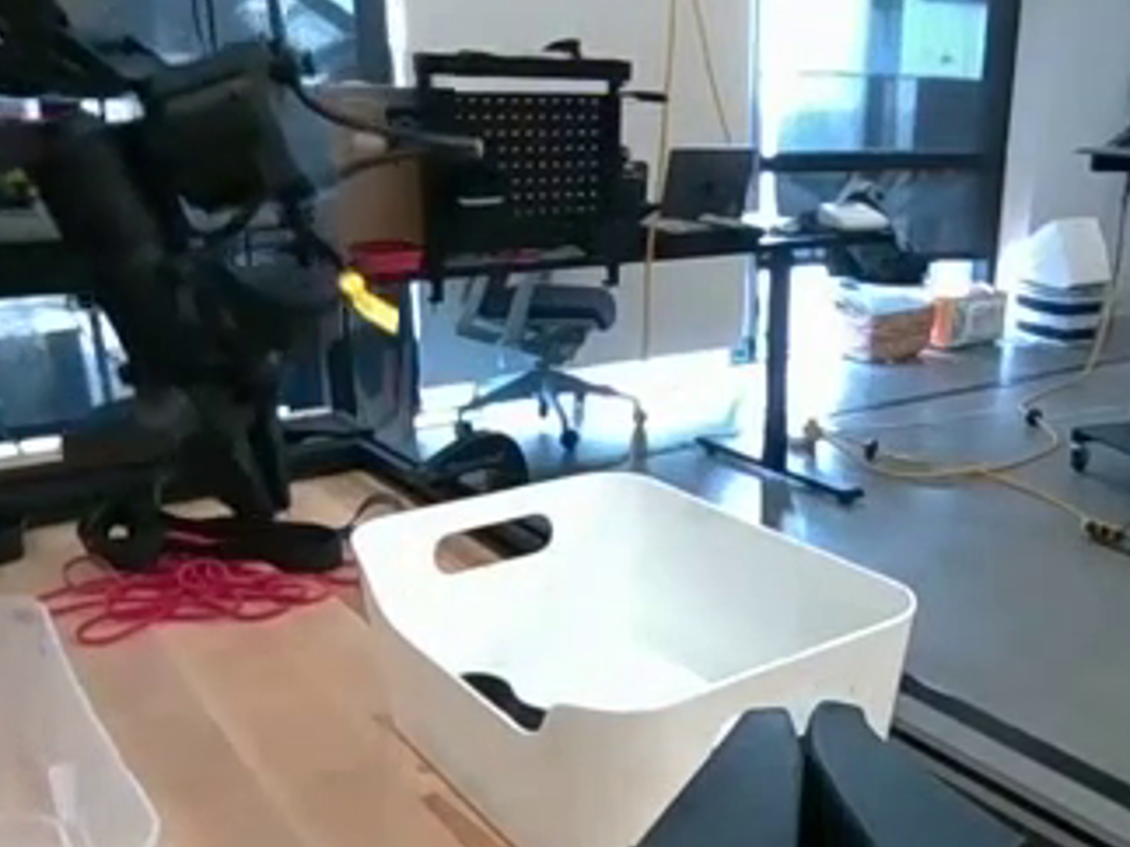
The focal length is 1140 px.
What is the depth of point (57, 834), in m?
0.392
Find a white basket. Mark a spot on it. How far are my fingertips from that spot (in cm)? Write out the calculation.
Where the fingertips would meet: pixel (811, 762), depth ≈ 10.9 cm
White basket: pixel (673, 624), depth ≈ 51.2 cm
Forward = object depth - fingertip depth = 51.2 - 10.9 = 40.3 cm
Right of the fingertips ≈ -2.3 cm
Down from the fingertips ≈ 0.7 cm
Straight-line distance = √(forward² + right² + down²) = √(40.3² + (-2.3)² + 0.7²) = 40.4 cm
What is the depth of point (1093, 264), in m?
5.664
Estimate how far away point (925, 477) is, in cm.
370.0
